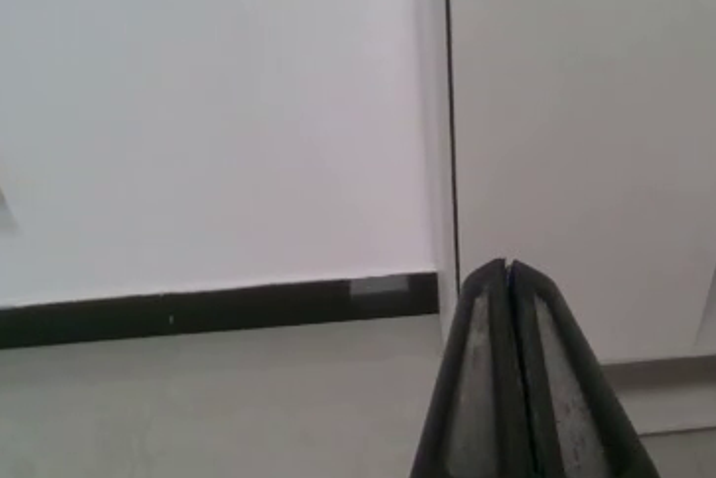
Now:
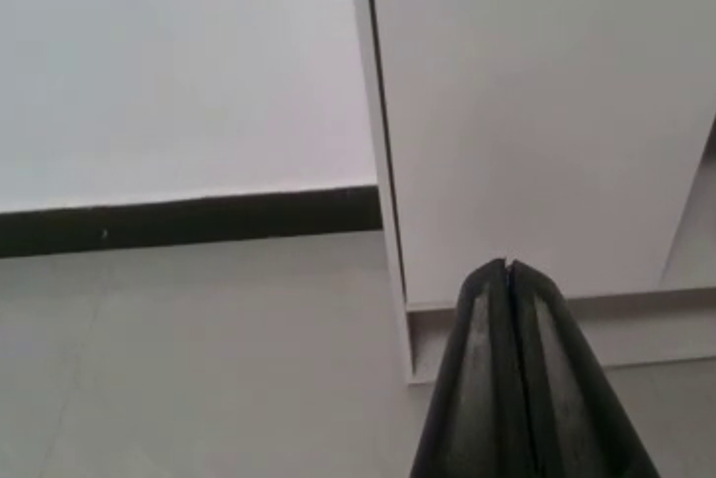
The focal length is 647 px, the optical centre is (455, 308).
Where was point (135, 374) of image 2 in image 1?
[199, 446]
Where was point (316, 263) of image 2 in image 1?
[367, 344]
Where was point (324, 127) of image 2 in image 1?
[379, 220]
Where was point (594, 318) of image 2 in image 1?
[632, 385]
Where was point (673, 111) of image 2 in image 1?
[701, 191]
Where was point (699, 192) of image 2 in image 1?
out of view
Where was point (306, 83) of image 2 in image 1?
[366, 182]
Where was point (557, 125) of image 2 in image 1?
[602, 204]
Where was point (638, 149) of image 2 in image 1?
[671, 224]
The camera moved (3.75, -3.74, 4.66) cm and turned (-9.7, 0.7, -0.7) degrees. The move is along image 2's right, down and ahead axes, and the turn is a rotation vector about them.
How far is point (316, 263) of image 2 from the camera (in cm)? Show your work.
In image 1: (367, 344)
Lens distortion: small
Corrected for the turn = (367, 344) rotated by (9.7, -0.7, 0.7) degrees = (359, 233)
Shift in x = 359 - 316 = 43 px
Pixels from centre = 359 - 455 = -96 px
Depth = (focal length × move right - pixels from centre × move ahead) / shift = (647 × 3.75 - (-96) × 4.66) / 43 = (2426.25 - (-447.36)) / 43 = 2873.61 / 43 = 66.8 cm
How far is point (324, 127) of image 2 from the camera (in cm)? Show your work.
In image 1: (379, 220)
Lens distortion: small
Corrected for the turn = (379, 220) rotated by (9.7, -0.7, 0.7) degrees = (370, 103)
Shift in x = 370 - 324 = 46 px
Pixels from centre = 370 - 455 = -85 px
Depth = (focal length × move right - pixels from centre × move ahead) / shift = (647 × 3.75 - (-85) × 4.66) / 46 = (2426.25 - (-396.1)) / 46 = 2822.35 / 46 = 61.4 cm
